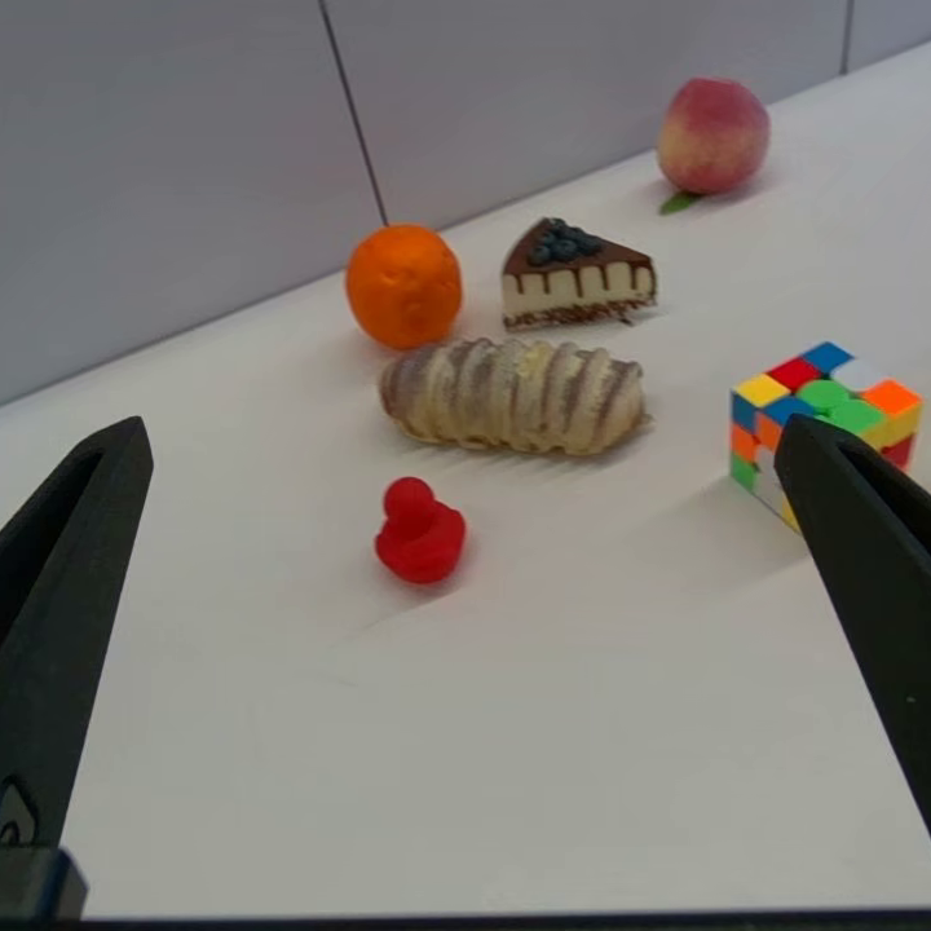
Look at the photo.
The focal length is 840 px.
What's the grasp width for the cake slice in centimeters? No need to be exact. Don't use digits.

six centimetres

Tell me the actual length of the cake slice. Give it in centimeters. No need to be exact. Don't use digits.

nine centimetres

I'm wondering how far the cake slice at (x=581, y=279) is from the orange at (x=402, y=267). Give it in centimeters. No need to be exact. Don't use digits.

eleven centimetres

